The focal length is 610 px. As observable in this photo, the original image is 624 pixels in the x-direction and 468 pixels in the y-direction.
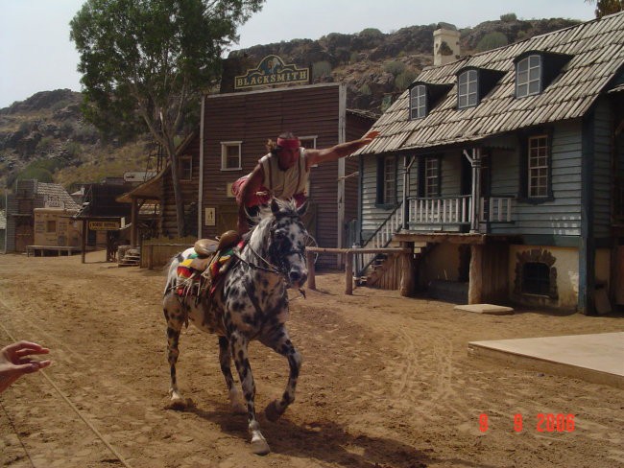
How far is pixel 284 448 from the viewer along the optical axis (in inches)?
220

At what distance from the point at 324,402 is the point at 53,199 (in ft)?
141

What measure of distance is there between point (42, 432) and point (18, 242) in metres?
42.4

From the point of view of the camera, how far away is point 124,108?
30.9m

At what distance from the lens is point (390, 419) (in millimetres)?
6453

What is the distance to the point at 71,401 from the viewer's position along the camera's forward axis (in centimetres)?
702

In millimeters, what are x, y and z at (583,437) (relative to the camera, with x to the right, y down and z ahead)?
(2606, 1960, 5840)

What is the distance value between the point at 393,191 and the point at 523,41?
637 centimetres

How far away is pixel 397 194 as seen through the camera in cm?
2080

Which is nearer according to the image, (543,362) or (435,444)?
(435,444)

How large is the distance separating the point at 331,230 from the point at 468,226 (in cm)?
946

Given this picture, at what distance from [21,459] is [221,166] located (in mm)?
23892

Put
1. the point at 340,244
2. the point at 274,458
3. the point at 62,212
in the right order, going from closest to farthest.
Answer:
the point at 274,458 → the point at 340,244 → the point at 62,212

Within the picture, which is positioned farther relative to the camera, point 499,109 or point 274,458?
point 499,109

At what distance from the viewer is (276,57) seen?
27.9 m

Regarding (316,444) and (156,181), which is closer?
(316,444)

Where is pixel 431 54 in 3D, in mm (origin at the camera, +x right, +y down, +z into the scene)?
(14911, -22456, 75812)

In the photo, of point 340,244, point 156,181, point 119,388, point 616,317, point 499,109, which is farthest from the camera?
point 156,181

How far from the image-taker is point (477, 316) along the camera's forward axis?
14.1 meters

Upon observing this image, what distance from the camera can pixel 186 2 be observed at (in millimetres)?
28969

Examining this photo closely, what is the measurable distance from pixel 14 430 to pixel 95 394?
1.41 metres

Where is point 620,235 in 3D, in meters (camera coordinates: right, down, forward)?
(7.51, 0.04, 14.78)

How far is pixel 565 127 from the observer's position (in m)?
15.1
